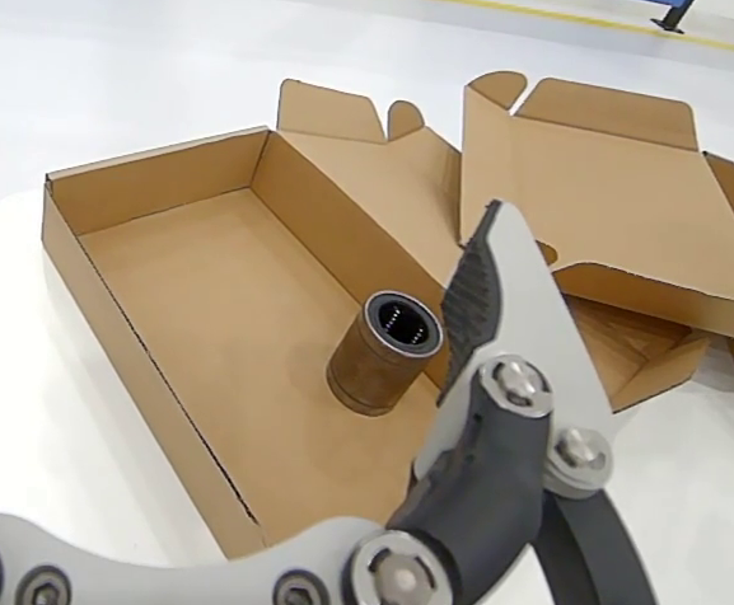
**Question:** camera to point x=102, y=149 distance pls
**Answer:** about 1.444 meters

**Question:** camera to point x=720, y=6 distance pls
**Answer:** about 3.575 meters

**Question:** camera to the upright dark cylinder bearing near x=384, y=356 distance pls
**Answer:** about 0.403 meters

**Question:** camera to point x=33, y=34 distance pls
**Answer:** about 1.617 meters

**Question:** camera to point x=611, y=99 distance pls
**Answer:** about 0.771 meters

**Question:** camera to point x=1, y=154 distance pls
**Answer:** about 1.297 meters

